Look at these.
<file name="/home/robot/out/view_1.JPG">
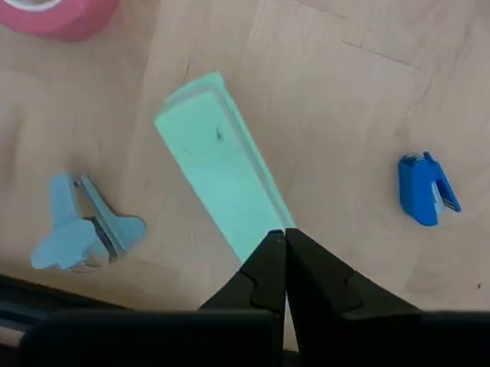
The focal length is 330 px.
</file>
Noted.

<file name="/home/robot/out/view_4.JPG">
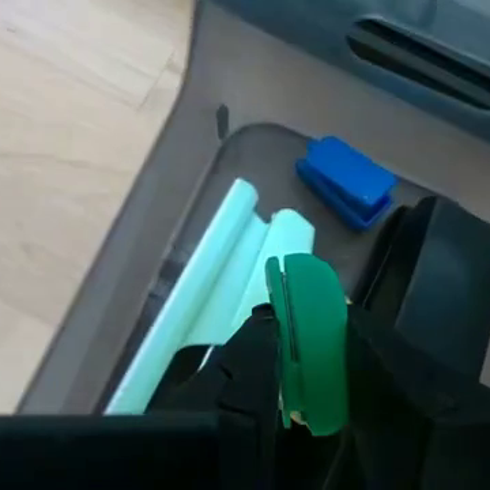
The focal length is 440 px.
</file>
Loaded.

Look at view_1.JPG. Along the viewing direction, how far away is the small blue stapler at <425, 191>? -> around 0.173 m
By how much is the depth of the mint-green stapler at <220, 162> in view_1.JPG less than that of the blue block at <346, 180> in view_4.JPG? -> 0.027 m
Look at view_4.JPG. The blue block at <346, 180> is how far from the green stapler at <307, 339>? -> around 0.089 m
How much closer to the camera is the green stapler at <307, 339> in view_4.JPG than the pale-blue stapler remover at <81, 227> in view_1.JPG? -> 0.067 m
